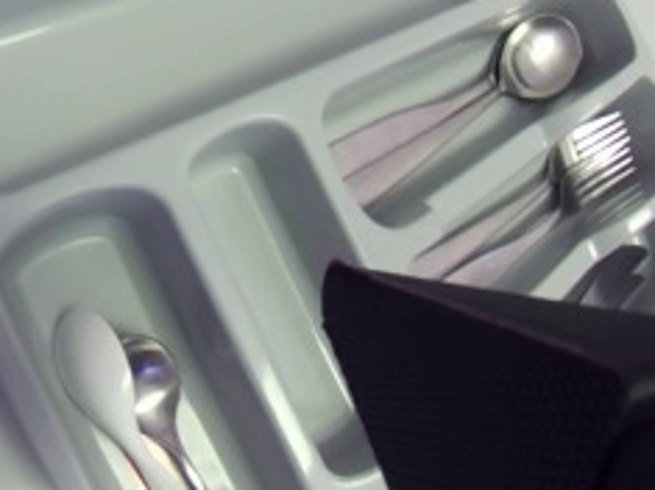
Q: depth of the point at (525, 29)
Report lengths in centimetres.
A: It's about 32.4cm away.
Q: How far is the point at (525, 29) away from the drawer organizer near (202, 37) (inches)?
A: About 7.2in.
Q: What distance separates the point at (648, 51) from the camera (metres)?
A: Roughly 0.326m from the viewpoint.
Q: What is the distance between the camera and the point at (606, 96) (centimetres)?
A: 30.2cm, roughly.
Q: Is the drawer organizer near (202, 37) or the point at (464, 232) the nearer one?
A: Closer: the drawer organizer near (202, 37)
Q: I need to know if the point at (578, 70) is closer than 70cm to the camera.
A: yep
